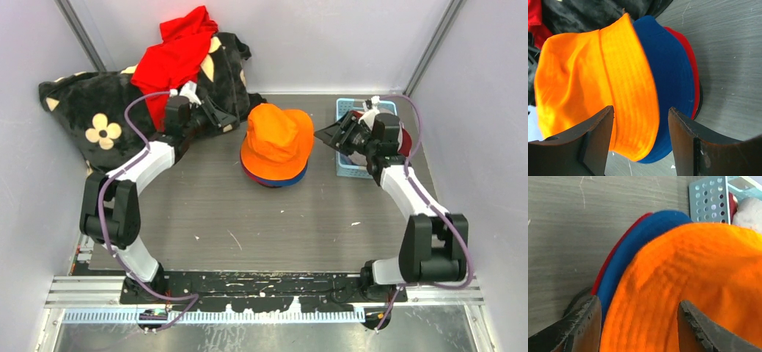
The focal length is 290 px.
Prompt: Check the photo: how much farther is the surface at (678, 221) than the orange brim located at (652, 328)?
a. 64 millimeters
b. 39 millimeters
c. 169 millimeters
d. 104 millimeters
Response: a. 64 millimeters

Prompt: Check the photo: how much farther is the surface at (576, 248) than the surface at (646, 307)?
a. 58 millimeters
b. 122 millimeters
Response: b. 122 millimeters

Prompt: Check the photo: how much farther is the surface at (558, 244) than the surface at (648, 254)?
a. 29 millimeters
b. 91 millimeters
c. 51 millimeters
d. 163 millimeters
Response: b. 91 millimeters

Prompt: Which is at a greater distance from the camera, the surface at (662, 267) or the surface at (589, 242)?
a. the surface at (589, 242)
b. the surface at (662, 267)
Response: a. the surface at (589, 242)

